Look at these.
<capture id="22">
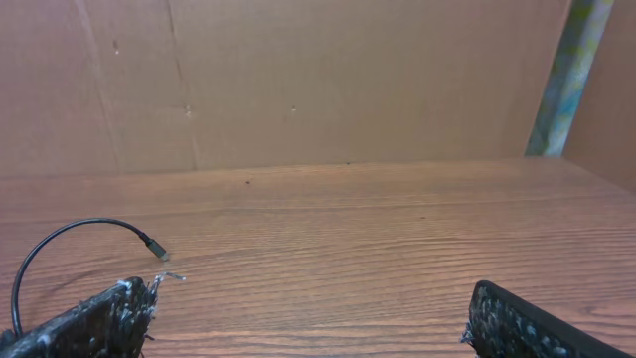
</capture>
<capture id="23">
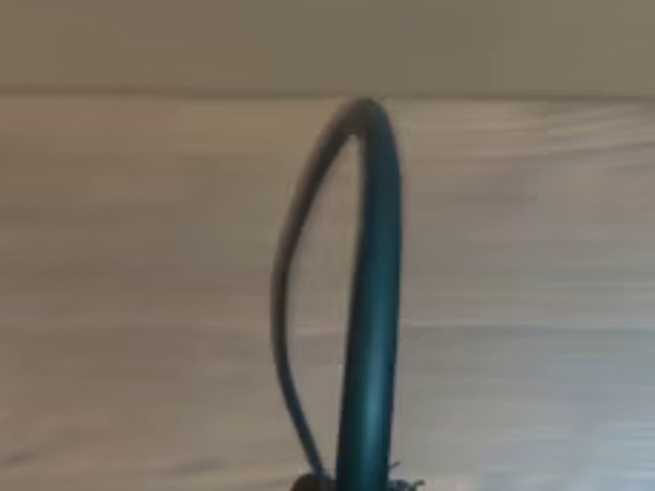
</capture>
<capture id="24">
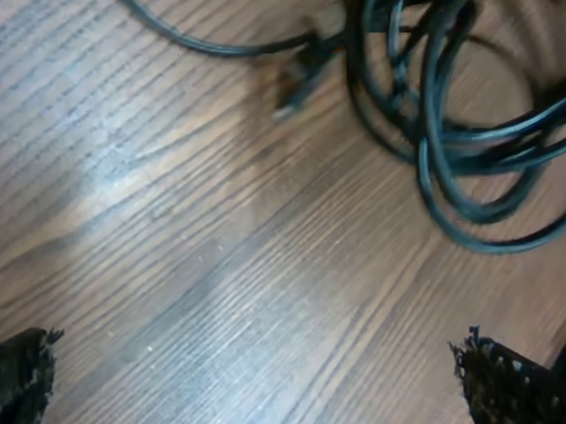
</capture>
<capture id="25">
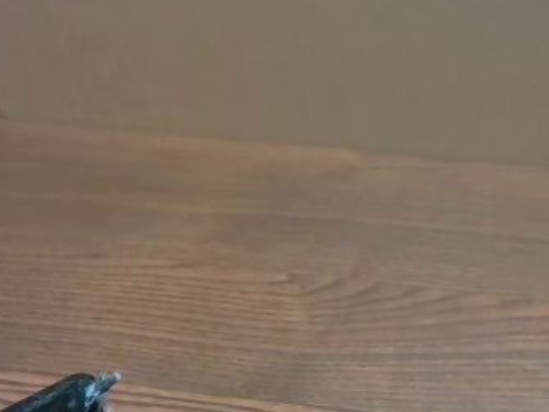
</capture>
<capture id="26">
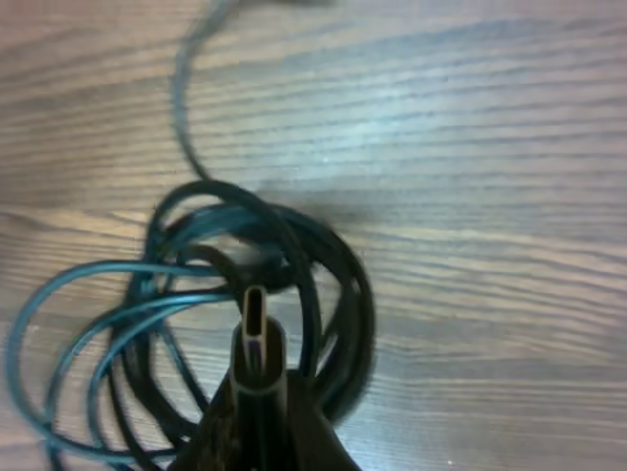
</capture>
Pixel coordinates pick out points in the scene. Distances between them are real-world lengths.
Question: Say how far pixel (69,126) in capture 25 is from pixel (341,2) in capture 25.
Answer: Approximately 36.3 cm.

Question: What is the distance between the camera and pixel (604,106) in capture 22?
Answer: Approximately 56.3 cm.

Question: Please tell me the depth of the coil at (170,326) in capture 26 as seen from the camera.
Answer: Approximately 27.4 cm.

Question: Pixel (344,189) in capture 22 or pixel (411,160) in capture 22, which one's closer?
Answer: Pixel (344,189) in capture 22.

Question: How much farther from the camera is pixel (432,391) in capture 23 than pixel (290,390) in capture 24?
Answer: 28.1 cm.

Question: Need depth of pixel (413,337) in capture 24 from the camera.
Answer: Approximately 31.6 cm.

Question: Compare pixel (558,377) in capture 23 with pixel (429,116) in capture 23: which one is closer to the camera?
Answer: Pixel (558,377) in capture 23.

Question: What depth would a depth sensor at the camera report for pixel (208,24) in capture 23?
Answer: Approximately 60.3 cm.

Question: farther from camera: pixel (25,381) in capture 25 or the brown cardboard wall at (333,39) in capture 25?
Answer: The brown cardboard wall at (333,39) in capture 25.

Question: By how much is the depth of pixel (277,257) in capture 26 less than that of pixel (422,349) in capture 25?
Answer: 7.3 cm.

